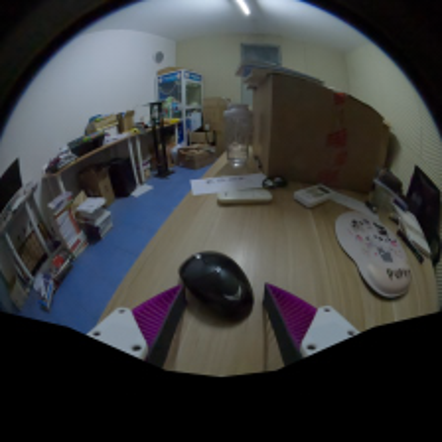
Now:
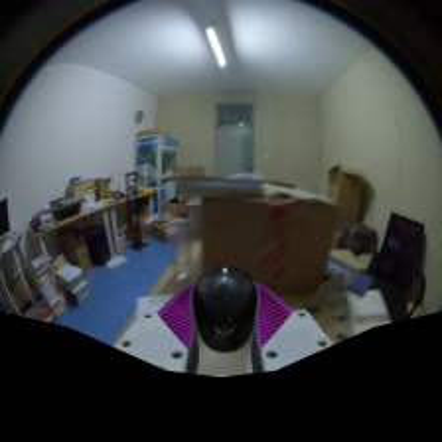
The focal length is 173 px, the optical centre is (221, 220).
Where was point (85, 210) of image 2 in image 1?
[109, 141]
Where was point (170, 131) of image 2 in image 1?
[193, 67]
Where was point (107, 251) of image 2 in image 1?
[132, 180]
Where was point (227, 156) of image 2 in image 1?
hidden
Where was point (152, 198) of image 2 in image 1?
[178, 128]
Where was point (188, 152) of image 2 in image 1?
[213, 86]
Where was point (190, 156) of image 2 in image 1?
[215, 89]
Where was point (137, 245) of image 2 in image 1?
[163, 173]
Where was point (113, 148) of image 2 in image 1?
[134, 86]
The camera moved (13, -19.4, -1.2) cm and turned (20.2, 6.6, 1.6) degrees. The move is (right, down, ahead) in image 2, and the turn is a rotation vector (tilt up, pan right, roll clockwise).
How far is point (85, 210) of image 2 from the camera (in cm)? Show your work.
In image 1: (109, 141)
Lens distortion: too large to triangulate
Estimated depth: about 158.1 cm
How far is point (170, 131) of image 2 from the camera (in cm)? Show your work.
In image 1: (193, 67)
Lens distortion: too large to triangulate
Estimated depth: about 376.0 cm
